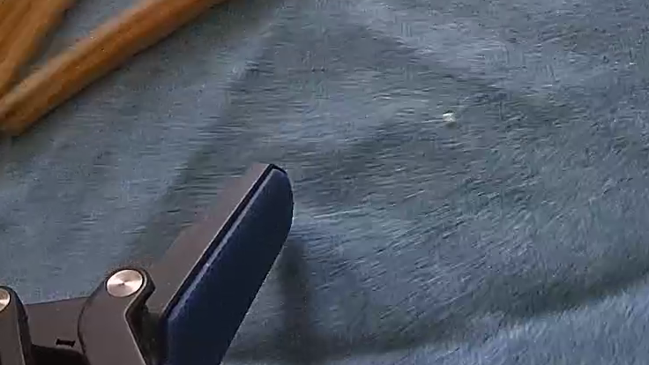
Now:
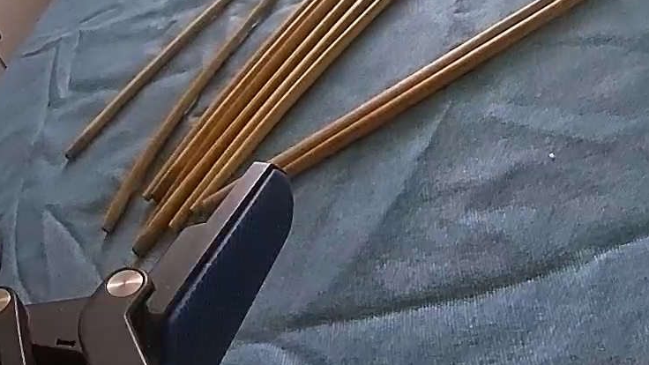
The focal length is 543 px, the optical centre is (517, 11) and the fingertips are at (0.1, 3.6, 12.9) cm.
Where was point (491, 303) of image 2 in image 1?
out of view
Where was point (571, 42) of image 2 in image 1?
out of view
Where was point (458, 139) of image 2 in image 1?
[300, 59]
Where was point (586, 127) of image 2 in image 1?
[518, 68]
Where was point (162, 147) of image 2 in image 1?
out of view
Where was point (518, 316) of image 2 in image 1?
out of view
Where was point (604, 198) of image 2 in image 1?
[531, 218]
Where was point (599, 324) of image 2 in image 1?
out of view
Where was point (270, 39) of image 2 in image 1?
out of view
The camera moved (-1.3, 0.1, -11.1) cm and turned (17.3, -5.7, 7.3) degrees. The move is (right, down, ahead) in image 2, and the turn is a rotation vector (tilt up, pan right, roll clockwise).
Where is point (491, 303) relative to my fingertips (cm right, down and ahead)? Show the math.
Same point in image 1: out of view, so can't triangulate
Depth ≈ 17.5 cm
Right of the camera ≈ -0.9 cm
Down from the camera ≈ 10.5 cm
Offset = (right, down, depth) - fingertips = (-0.9, 10.5, 17.5) - (0.1, 3.6, 12.9) = (-1.0, 6.9, 4.6) cm
Between the fingers? no
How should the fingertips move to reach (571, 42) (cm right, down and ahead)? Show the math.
Same point in image 1: out of view, so can't triangulate
Depth ≈ 28.0 cm
Right of the camera = (x - centre x) · depth / focal length = (571 - 517) · 28.0 / 543 = 2.8 cm
Down from the camera = (y - centre y) · depth / focal length = (42 - 11) · 28.0 / 543 = 1.6 cm
Offset = (right, down, depth) - fingertips = (2.8, 1.6, 28.0) - (0.1, 3.6, 12.9) = (2.7, -2.0, 15.1) cm
Between the fingers? no
